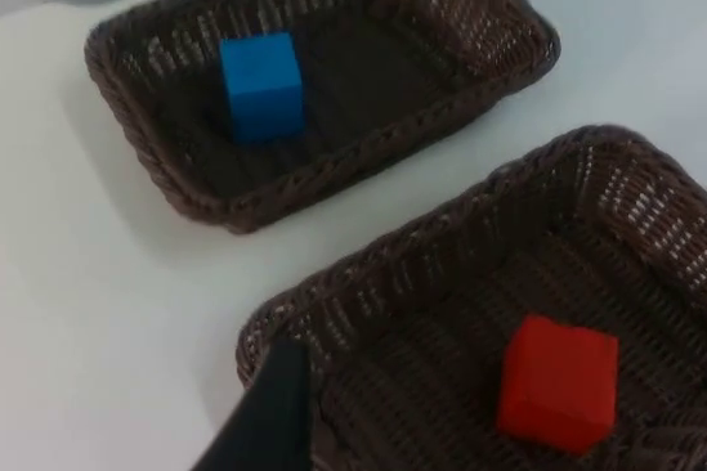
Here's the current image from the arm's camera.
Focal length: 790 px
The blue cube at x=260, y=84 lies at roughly 517 mm from the camera.
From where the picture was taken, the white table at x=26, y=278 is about 512 mm away.
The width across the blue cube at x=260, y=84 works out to 50 mm.
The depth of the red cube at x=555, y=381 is 409 mm.
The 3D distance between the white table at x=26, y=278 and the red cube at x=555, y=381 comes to 327 mm.
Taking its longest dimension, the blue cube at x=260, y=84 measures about 73 mm.
